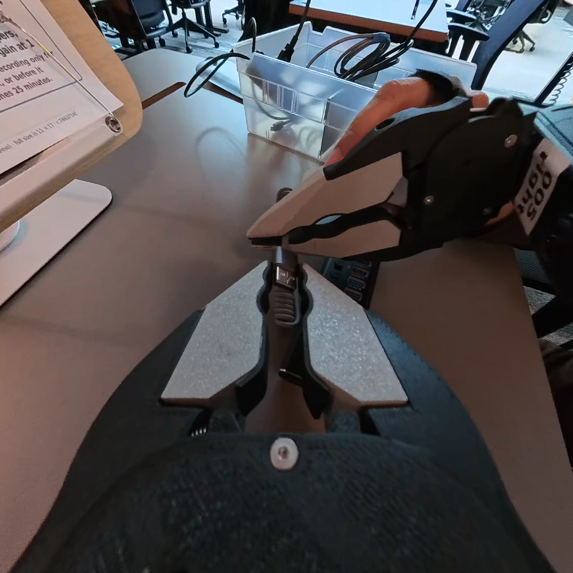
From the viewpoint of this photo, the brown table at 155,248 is 9.8 inches away.
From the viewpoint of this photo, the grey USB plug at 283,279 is 5.3 inches away.
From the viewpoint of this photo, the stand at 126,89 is 9.2 inches away.
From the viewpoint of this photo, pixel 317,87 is 11.3 inches away.
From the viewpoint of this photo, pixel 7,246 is 9.0 inches away.
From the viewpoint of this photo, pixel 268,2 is 53.0 inches away.
